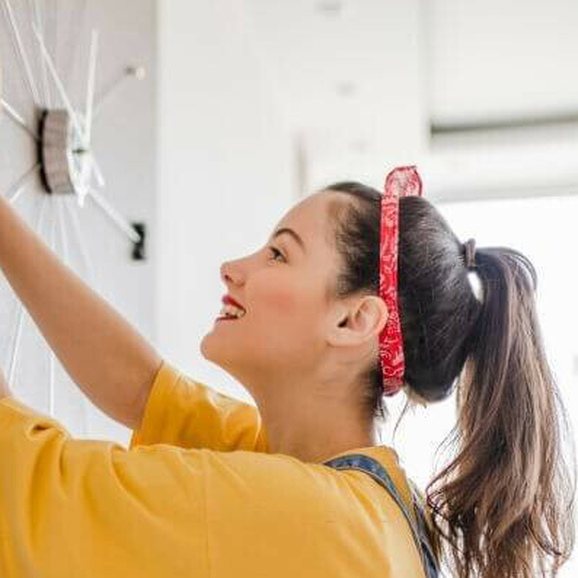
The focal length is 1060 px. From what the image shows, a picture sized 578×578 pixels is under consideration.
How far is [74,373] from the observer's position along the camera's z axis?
3.86ft

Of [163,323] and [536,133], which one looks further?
[536,133]

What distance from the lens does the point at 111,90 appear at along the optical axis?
153 centimetres

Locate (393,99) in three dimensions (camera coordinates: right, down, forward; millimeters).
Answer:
(386, -697, 3877)

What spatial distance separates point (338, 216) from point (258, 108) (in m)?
2.18

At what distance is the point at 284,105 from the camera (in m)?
3.95

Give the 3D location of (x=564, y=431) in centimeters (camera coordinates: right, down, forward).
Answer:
(32, 17, 125)

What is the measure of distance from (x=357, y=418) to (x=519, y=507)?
7.7 inches

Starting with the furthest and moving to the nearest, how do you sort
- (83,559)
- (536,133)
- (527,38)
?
(536,133), (527,38), (83,559)

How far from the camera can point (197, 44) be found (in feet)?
7.55

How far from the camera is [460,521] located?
1.16m

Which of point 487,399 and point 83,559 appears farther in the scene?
point 487,399

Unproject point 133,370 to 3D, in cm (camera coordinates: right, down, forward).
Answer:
(-17, 9, 121)

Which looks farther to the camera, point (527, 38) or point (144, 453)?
point (527, 38)

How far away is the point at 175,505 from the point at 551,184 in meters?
4.41

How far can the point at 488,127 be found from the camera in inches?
173

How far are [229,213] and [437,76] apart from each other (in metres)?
1.51

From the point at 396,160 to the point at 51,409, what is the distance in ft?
11.4

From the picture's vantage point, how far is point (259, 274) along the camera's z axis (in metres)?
1.13

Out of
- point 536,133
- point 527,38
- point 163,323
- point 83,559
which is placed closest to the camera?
point 83,559

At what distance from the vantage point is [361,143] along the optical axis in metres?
4.41

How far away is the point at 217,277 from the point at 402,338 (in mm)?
1413

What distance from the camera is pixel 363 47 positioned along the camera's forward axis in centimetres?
333
